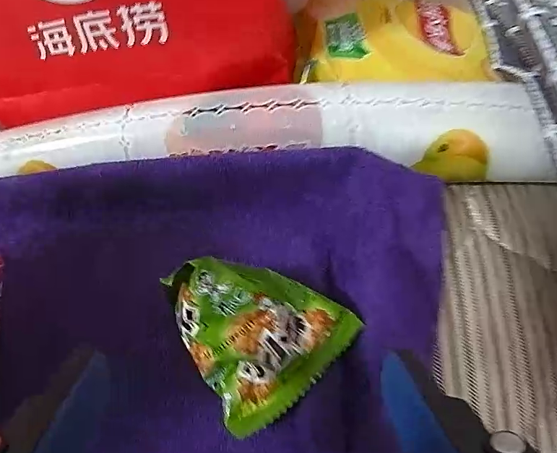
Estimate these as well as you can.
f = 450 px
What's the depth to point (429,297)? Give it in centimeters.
About 19.0 cm.

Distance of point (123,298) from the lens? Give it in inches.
About 8.6 in.

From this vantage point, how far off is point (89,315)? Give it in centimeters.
About 21.5 cm.

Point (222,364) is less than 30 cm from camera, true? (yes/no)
Yes.

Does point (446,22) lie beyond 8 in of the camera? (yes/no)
Yes.

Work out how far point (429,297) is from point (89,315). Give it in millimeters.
About 169 mm.

